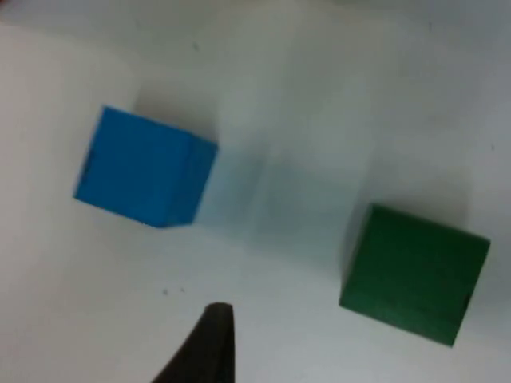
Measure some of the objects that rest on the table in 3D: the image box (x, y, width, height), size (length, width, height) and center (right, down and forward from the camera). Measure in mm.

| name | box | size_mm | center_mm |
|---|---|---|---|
| blue cube | [74, 107, 144, 120] | [49, 47, 49] | [-53, -10, 256] |

